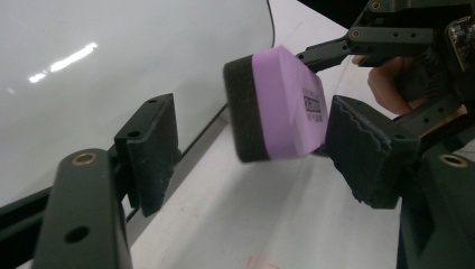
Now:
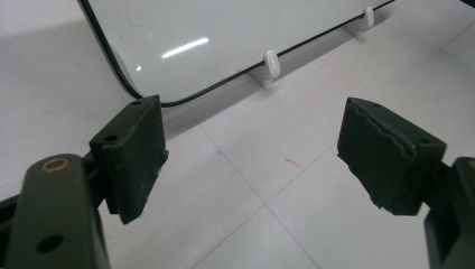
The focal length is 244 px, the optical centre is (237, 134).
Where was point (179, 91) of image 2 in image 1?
out of view
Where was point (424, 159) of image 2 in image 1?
on the gripper
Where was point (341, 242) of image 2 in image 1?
out of view
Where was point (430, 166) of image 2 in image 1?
on the gripper
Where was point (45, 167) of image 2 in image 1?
on the gripper
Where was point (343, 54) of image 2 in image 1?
[213, 163]
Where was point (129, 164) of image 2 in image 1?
on the gripper
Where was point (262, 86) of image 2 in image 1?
out of view
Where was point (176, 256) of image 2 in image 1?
out of view
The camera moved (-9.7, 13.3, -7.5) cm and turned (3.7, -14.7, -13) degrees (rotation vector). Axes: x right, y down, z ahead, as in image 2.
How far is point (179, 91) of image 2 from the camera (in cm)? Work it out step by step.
Same point in image 1: out of view, so can't triangulate
Depth ≈ 16.4 cm
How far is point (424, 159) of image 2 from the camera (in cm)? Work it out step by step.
Same point in image 1: it moves with the camera, so can't triangulate
Depth ≈ 7.2 cm
